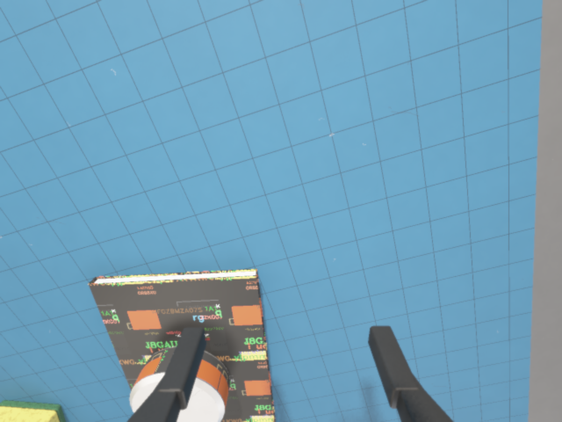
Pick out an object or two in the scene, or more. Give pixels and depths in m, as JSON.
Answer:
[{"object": "can", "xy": [203, 393], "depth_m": 0.238}, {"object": "book", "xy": [193, 301], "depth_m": 0.245}]

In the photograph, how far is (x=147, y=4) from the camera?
0.17 metres

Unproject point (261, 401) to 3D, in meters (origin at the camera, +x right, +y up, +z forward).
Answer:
(-0.021, -0.200, 0.293)

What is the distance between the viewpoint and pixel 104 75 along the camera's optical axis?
18.7 cm

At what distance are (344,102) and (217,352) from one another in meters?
0.25

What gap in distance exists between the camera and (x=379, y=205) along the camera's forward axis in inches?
8.63

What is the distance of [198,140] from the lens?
7.97 inches

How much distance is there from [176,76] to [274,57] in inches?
2.61

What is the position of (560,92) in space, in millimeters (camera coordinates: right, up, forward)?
(890, 376, 889)

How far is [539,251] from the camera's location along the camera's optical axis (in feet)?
3.63

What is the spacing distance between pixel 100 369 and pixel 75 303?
8.7 cm

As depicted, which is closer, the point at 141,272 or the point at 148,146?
the point at 148,146

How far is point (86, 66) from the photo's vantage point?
0.18 meters

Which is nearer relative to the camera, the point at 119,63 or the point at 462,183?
the point at 119,63

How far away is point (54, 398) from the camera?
313 mm

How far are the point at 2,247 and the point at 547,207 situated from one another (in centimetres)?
146.3

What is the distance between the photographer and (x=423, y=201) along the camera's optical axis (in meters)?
0.22
